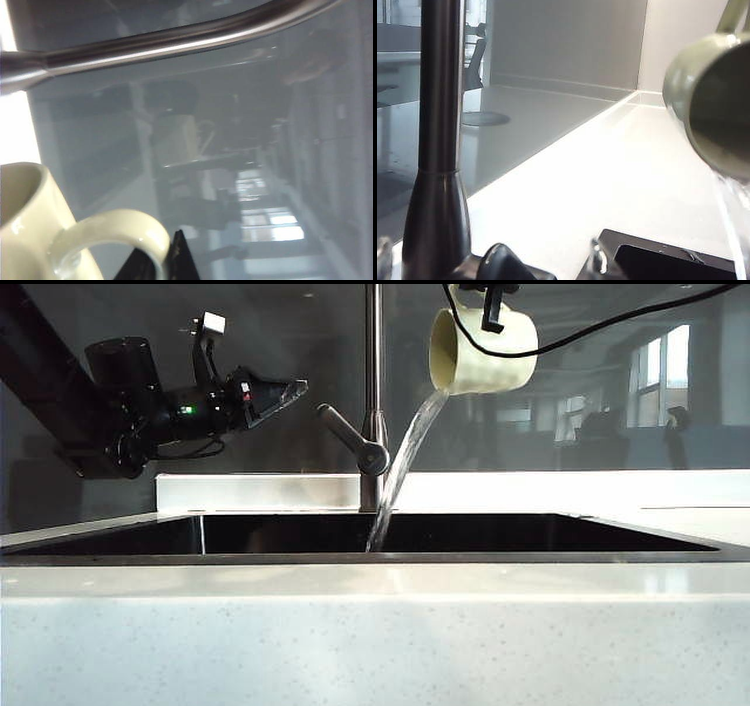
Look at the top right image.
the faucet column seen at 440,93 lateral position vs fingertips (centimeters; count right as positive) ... -3.6
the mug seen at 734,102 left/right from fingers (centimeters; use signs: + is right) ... 16.5
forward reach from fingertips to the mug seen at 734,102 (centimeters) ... 18.6
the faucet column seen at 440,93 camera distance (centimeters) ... 19.6
